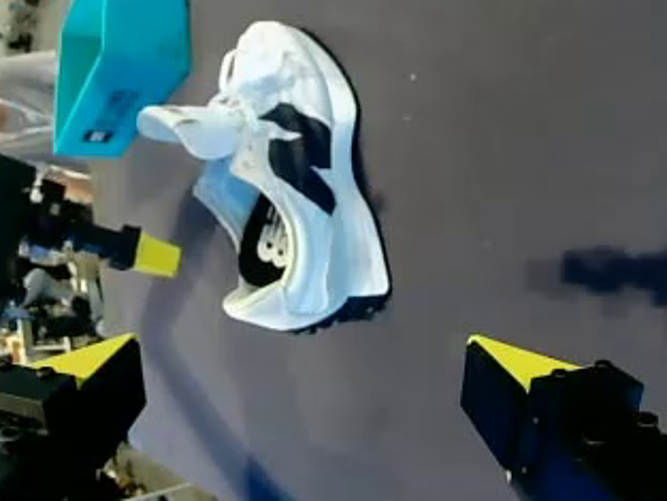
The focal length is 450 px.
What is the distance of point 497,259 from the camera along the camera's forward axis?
0.293m

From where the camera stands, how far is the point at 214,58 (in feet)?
1.763

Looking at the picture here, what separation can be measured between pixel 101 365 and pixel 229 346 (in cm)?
48.1

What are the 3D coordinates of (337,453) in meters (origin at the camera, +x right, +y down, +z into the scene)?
(0.007, 0.206, 0.422)

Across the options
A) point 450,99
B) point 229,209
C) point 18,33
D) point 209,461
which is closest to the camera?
point 450,99

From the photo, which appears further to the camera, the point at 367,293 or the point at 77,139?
the point at 77,139

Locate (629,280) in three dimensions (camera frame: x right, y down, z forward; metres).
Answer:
(0.178, 0.025, 0.228)

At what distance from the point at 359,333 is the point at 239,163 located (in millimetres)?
181

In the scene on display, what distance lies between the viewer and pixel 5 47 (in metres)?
5.233

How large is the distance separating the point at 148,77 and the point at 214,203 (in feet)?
1.139

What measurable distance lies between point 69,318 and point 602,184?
4264 mm

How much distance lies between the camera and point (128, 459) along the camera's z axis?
378.6cm

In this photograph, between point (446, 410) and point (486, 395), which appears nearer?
point (486, 395)

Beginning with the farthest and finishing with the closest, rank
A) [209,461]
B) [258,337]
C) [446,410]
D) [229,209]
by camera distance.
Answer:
[209,461] > [258,337] > [229,209] > [446,410]

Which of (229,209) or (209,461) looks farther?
(209,461)

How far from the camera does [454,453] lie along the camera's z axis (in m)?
0.325

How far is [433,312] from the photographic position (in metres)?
0.335

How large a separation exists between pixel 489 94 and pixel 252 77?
18.9 cm

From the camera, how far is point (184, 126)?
286 millimetres

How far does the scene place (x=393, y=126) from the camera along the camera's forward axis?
0.346 m

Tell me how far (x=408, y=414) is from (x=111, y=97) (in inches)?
23.55

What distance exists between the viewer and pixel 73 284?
3.695m

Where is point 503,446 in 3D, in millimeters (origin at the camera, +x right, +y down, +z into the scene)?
(40, 47, 93)
